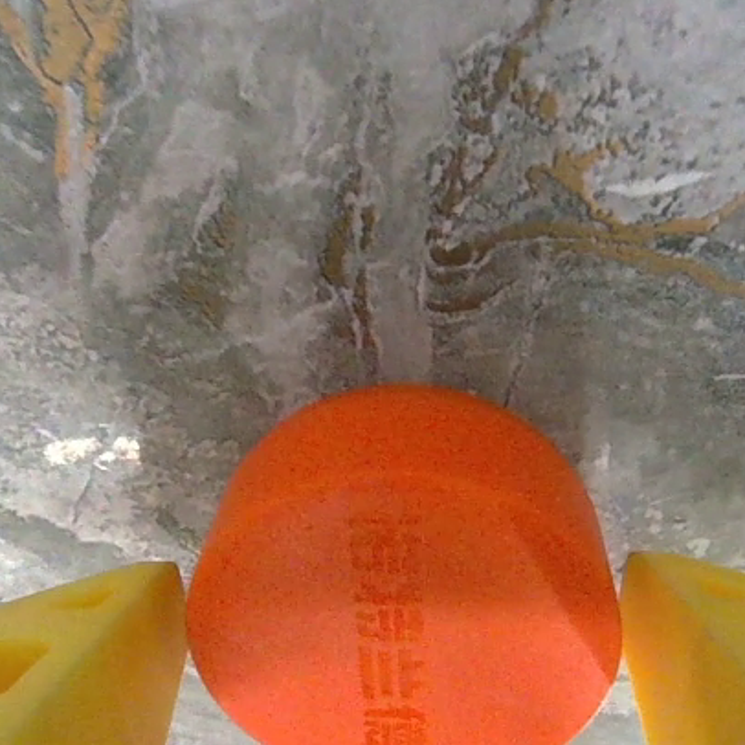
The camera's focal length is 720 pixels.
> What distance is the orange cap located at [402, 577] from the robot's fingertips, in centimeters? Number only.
1.9
